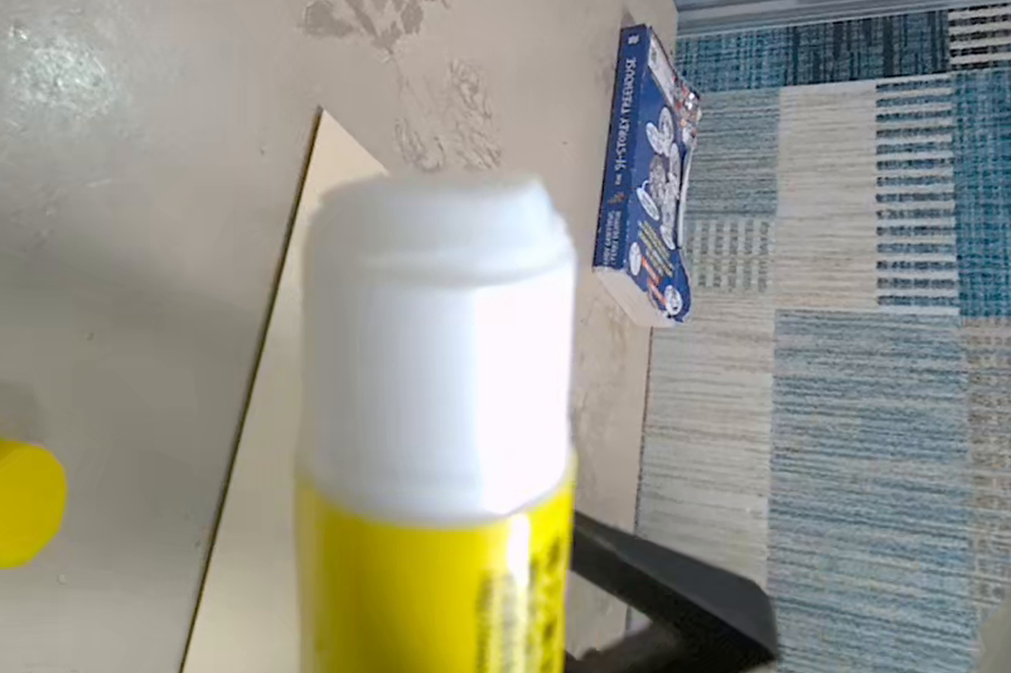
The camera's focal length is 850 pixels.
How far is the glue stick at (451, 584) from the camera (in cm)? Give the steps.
Actual size ~ 2.2 cm
Opposite edges: (301, 583), (564, 586)
Size in the image = sqrt((564 - 301)**2 + (586 - 583)**2) = 263 px
Distance from the camera = focal length * actual size / size in the image = 850 * 2.2 / 263 = 7.1 cm
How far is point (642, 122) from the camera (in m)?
0.651
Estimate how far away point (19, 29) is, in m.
0.218
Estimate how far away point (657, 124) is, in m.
0.678
